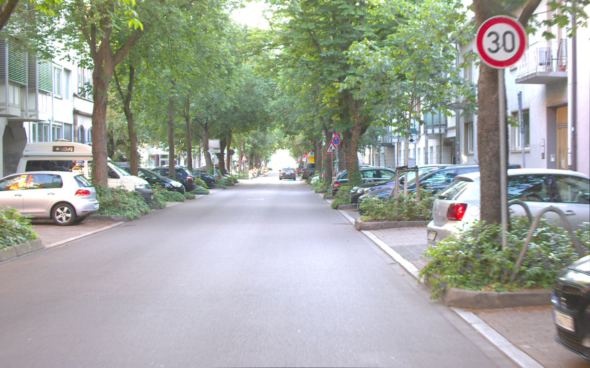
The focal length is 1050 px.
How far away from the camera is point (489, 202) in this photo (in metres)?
14.6

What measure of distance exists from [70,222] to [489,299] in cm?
1930

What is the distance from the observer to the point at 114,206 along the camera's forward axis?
3152cm

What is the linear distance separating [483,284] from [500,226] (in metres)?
1.15

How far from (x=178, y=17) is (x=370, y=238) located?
45.8 ft

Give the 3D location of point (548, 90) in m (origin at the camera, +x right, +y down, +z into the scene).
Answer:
(8.59, -3.01, 35.37)

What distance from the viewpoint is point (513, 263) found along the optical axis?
1161 cm

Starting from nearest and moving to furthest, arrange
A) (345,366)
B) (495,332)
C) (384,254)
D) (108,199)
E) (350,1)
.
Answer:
(345,366), (495,332), (384,254), (108,199), (350,1)

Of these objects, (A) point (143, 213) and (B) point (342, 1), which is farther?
(B) point (342, 1)

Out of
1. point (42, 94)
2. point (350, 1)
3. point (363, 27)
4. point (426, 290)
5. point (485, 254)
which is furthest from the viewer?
point (42, 94)

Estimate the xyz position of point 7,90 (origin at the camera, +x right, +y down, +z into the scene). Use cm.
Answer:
(-1052, -330, 3875)

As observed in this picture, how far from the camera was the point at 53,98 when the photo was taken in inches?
1760

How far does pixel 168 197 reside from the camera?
1581 inches

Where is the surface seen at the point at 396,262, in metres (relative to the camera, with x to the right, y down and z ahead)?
(1.70, 1.33, 17.26)

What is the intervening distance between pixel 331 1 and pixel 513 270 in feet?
101

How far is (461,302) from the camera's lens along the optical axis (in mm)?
11439

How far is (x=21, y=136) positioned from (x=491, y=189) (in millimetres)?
36995

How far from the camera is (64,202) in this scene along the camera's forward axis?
94.1 ft

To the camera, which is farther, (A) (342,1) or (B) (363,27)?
(A) (342,1)

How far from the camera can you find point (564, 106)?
3424 centimetres

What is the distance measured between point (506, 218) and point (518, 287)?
1.34m

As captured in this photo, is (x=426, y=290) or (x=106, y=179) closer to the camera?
(x=426, y=290)

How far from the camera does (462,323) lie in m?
10.5
